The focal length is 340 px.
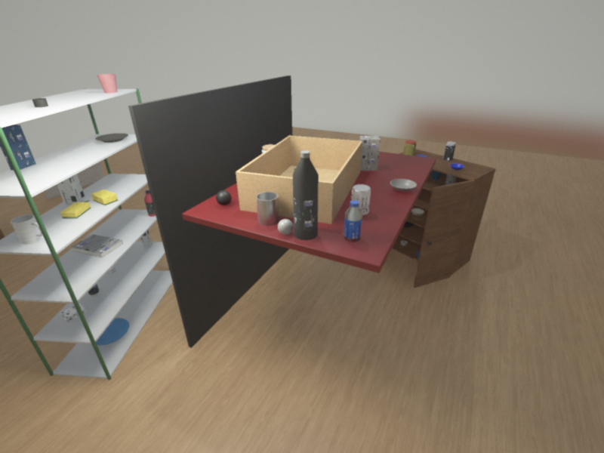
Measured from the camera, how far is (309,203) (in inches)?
44.98

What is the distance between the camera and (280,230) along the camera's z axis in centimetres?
122.3

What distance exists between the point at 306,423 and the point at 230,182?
1.256 meters

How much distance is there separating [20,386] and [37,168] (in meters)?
1.099

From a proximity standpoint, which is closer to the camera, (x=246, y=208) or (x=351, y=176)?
(x=246, y=208)

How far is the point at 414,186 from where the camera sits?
5.195 feet

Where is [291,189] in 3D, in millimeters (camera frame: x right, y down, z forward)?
(-39, -142, 1302)

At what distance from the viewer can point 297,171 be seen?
1108 mm

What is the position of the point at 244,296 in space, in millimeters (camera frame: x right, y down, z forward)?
(-386, 467, 2254)

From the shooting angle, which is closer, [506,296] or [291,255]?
[506,296]

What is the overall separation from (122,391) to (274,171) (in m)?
1.318

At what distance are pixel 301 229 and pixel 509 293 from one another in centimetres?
179.9

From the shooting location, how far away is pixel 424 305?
2159 mm

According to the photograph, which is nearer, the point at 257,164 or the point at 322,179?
the point at 257,164

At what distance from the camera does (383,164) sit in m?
1.915

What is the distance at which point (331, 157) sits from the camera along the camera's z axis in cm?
181.3

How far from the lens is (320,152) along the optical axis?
181.9 centimetres
